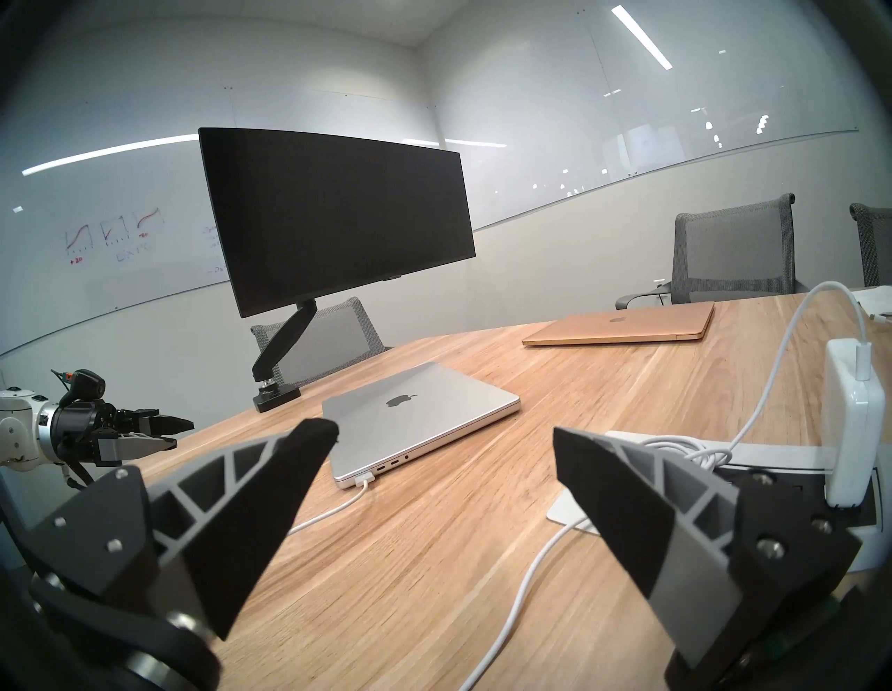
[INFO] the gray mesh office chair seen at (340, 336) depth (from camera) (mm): 1370
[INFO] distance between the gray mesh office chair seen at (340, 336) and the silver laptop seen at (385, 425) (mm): 1017
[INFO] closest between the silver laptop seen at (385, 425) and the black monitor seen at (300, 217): silver laptop
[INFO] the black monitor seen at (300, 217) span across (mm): 355
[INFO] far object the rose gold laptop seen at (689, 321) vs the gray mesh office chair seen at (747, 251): gray mesh office chair
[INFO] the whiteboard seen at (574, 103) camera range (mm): 2048
